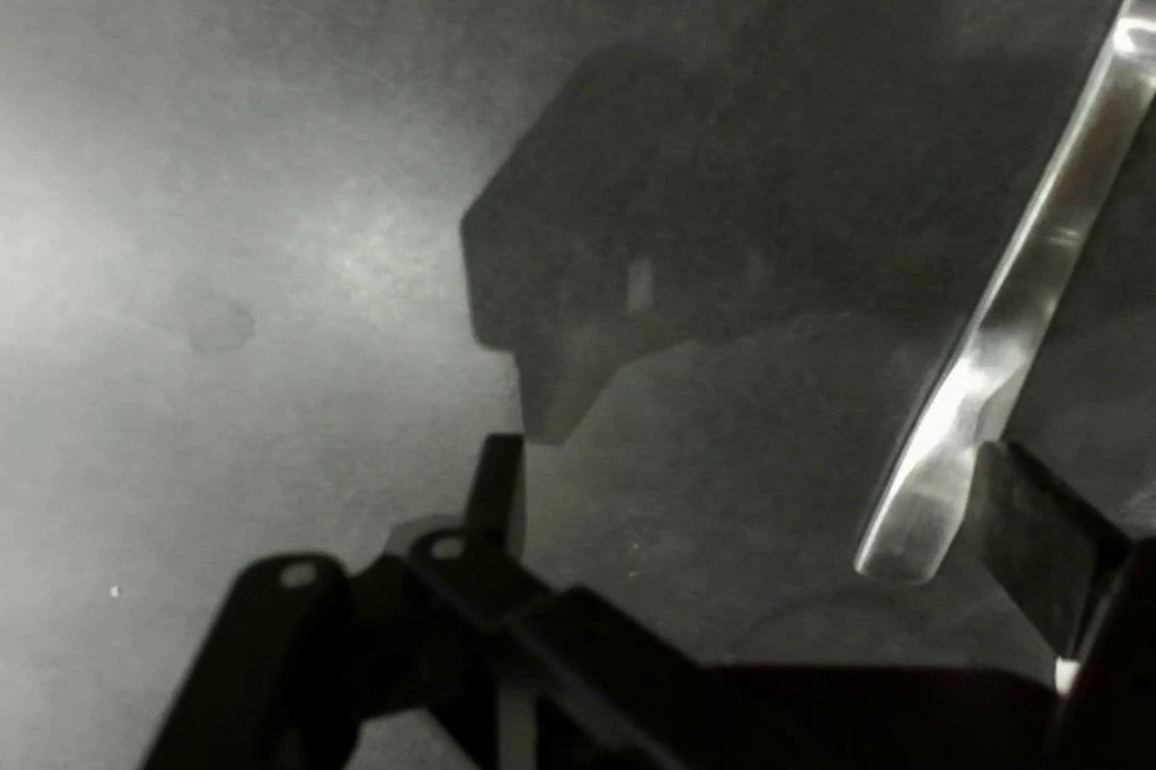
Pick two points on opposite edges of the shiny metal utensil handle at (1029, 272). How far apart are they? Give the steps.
Physical span ≈ 1.4 cm
Endpoints: (1000, 259), (1064, 289)
Span in the image = √((1064 − 1000)² + (289 − 259)²) = 71 px
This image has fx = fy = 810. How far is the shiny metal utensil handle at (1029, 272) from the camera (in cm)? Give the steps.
Distance = focal length × physical span / span in the image = 810 × 1.4 / 71 = 16.0 cm
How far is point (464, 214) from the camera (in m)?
0.15
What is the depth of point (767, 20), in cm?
13.3
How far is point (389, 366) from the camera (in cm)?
16.8
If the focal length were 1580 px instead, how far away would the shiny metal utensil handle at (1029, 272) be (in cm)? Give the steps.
Distance = focal length × physical span / span in the image = 1580 × 1.4 / 71 = 31.2 cm
